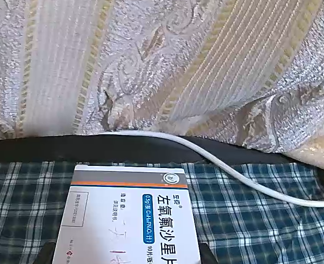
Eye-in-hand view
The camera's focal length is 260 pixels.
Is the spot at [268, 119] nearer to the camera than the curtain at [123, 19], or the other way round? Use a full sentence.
In the comparison between the curtain at [123, 19] and the spot at [268, 119], the closer to the camera is the curtain at [123, 19].

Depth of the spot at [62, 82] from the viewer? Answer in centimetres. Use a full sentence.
The camera sees the spot at [62, 82] at a depth of 24.1 cm.

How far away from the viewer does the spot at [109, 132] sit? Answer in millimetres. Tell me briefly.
The spot at [109, 132] sits 302 mm from the camera.

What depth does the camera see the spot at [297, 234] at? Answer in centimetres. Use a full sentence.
From the viewpoint of this photo, the spot at [297, 234] is 23.2 cm away.

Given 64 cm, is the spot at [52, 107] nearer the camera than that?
yes

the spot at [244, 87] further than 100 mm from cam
yes

